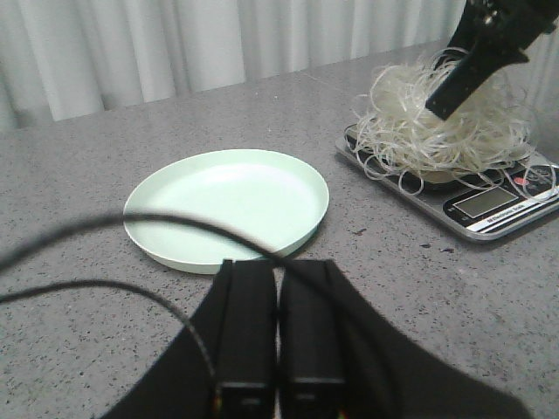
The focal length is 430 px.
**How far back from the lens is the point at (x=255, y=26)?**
73.5 centimetres

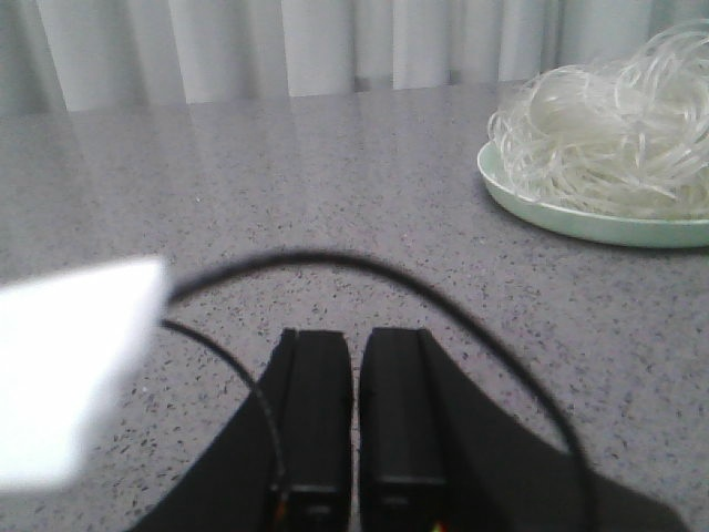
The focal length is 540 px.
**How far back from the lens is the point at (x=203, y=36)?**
65.3 centimetres

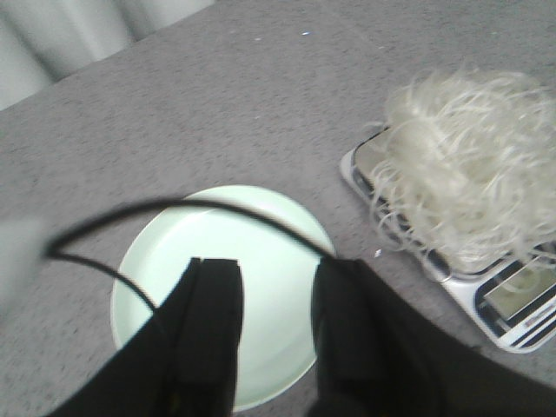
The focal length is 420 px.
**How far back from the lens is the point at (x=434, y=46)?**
47.6 centimetres

